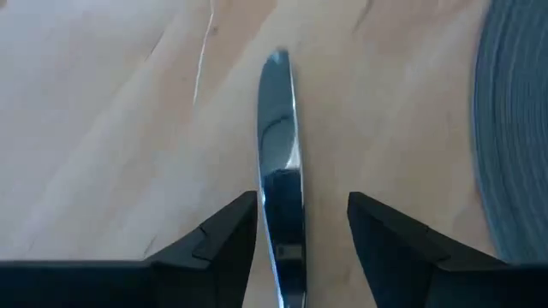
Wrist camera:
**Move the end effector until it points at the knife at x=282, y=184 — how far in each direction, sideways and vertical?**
Left 0.3 inches; up 0.0 inches.

